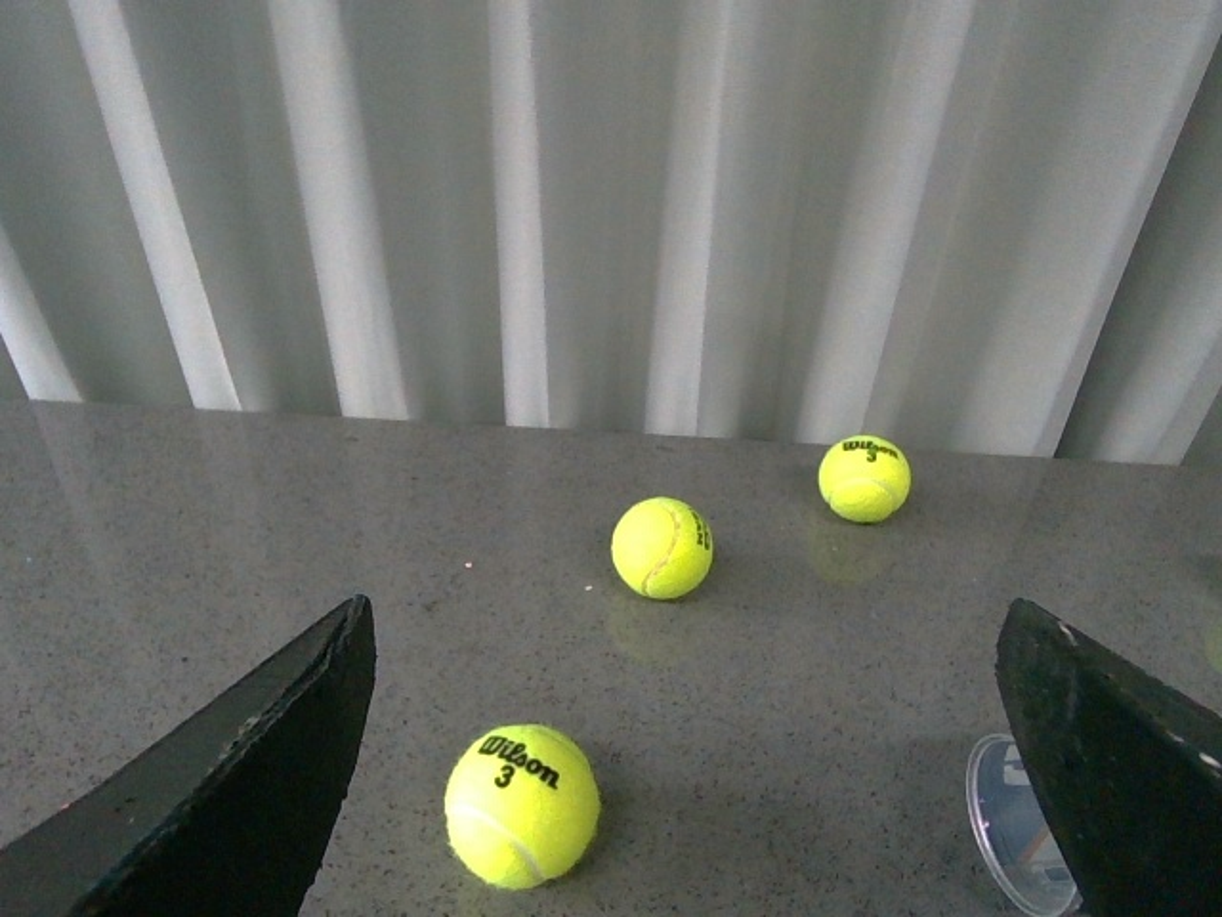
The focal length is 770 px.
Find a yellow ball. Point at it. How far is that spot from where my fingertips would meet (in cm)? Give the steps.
Where the fingertips would meet: pixel (676, 630), depth ≈ 10.2 cm
Yellow ball: pixel (863, 472), depth ≈ 57.6 cm
Ahead = object depth − fingertip depth = 57.6 − 10.2 = 47.4 cm
Right of the fingertips ≈ 18.3 cm
Down from the fingertips ≈ -1.9 cm
Total distance = √(ahead² + right² + down²) = √(47.4² + 18.3² + (-1.9)²) = 50.8 cm
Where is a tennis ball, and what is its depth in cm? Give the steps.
Location: (524, 807)
Opposite edges: (445, 807), (598, 807)
Size in the image = 598 − 445 = 153 px
True size ≈ 6.6 cm
Distance from the camera = focal length × true size ÷ size in the image = 770 × 6.6 ÷ 153 = 33.2 cm
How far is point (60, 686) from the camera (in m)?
0.424
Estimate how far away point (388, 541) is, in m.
0.554
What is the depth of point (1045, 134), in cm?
57.8
